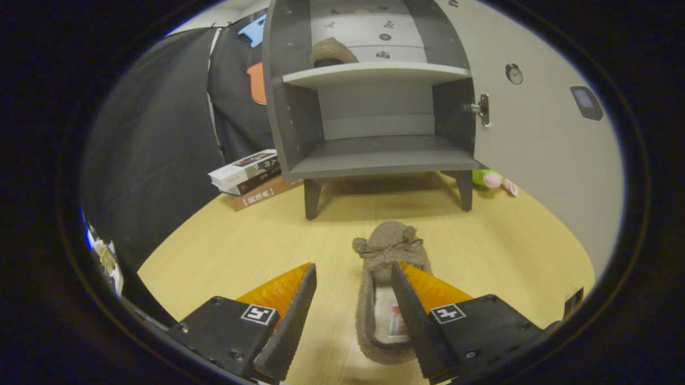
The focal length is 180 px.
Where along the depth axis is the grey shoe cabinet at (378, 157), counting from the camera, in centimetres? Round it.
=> 32 cm
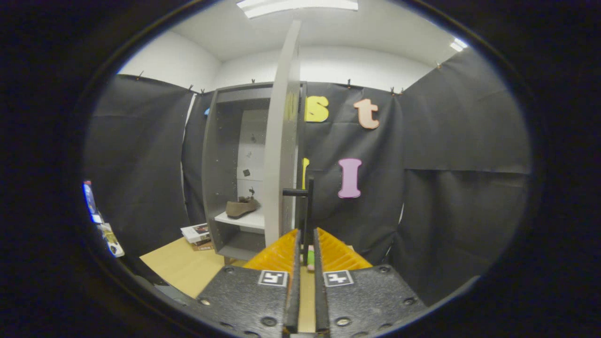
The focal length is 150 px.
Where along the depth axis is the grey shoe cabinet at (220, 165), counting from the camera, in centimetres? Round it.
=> 62 cm
